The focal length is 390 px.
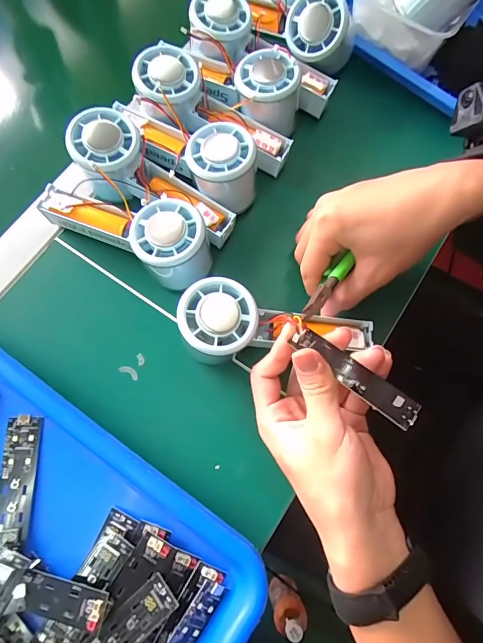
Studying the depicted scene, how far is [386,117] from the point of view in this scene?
15.62 inches

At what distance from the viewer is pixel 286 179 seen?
1.248ft

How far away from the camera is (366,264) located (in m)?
0.277

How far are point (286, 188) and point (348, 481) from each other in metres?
0.272

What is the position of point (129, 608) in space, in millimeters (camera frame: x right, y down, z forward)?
(-73, 187, 251)

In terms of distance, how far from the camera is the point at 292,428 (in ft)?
0.847

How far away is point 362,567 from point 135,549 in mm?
146

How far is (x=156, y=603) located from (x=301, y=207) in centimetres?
34.2

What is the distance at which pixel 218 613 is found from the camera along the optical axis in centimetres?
26.0

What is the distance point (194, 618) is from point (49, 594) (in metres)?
0.095

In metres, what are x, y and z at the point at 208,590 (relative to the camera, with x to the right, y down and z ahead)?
(-0.022, 0.180, 0.258)

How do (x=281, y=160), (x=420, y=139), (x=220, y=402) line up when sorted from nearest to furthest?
(x=220, y=402) → (x=281, y=160) → (x=420, y=139)

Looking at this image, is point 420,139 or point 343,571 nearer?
point 343,571

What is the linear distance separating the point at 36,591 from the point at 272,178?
37.6cm

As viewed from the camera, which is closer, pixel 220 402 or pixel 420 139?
pixel 220 402

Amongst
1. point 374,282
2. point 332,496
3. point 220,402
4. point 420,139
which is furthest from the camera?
point 420,139

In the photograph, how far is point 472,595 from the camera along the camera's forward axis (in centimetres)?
25.7

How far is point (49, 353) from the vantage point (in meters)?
0.329

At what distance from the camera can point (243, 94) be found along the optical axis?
0.337 m

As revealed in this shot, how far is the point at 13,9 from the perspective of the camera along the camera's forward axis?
1.958 feet

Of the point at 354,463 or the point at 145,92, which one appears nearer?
the point at 354,463

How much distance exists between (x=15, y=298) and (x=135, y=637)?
27.6 centimetres

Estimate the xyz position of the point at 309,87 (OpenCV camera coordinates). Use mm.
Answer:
(66, -227, 374)
